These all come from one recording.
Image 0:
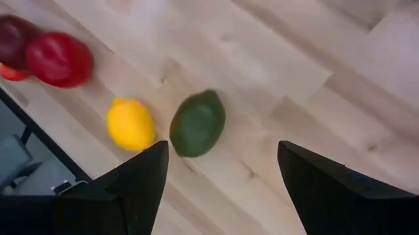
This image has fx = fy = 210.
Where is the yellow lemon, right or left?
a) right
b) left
b) left
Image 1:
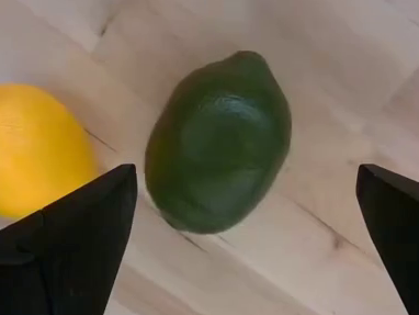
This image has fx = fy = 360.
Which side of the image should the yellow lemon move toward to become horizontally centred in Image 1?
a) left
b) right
b) right
